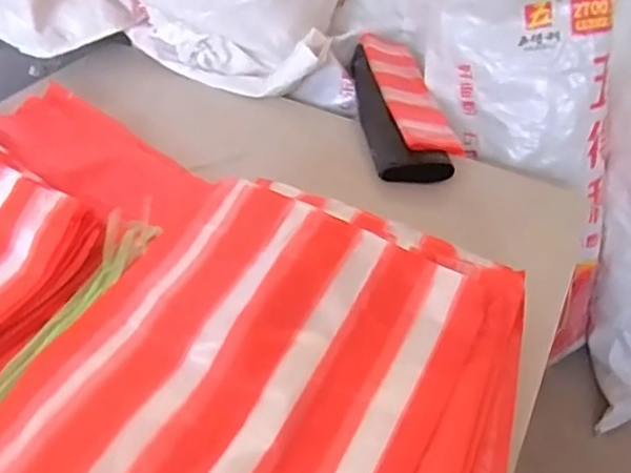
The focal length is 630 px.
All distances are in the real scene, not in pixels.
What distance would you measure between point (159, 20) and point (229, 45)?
109 millimetres

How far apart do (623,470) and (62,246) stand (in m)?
0.881

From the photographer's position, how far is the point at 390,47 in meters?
0.972

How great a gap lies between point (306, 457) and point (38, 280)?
0.288m

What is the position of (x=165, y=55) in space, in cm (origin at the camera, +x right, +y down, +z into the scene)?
(-22.4, -27.1, 94.5)

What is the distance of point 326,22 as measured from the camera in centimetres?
103.5

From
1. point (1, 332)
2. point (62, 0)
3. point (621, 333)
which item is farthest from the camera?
point (621, 333)

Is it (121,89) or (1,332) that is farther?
(121,89)

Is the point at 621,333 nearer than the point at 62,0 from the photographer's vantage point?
No

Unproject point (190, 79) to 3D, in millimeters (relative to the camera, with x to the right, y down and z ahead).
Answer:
(-186, -234, 942)

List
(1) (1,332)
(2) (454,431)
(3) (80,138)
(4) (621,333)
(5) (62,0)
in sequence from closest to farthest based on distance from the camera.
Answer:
(2) (454,431) → (1) (1,332) → (3) (80,138) → (5) (62,0) → (4) (621,333)

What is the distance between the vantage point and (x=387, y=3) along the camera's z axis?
40.05 inches

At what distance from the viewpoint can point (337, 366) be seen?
513 mm

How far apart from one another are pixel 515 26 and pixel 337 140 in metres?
0.273

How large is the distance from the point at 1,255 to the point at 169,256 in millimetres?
158

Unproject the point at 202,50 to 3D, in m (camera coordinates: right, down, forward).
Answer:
(-0.167, -0.275, 0.936)

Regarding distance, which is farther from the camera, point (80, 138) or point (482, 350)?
point (80, 138)

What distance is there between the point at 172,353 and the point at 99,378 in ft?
0.192

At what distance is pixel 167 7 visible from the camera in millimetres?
862

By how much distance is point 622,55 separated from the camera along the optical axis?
0.880 m

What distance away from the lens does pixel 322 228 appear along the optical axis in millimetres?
555

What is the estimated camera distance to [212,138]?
2.848ft

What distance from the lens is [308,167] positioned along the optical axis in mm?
824
